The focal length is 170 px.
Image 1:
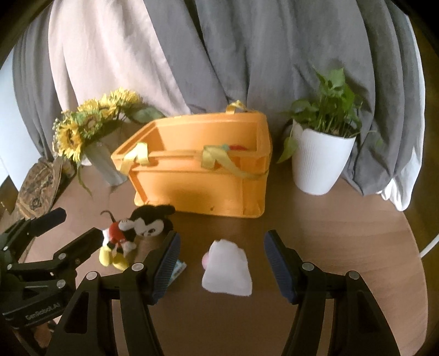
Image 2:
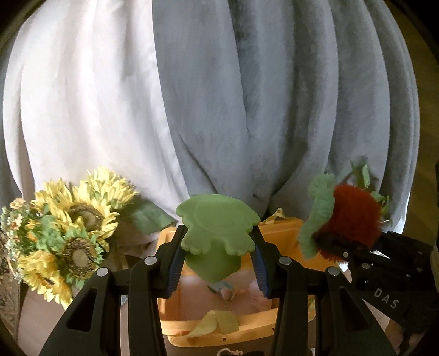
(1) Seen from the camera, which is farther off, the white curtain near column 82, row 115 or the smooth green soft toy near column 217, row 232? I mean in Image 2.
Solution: white curtain
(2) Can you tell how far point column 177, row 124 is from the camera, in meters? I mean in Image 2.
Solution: 0.306
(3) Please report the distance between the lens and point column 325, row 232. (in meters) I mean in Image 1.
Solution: 0.261
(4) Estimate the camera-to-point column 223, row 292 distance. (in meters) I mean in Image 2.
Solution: 0.259
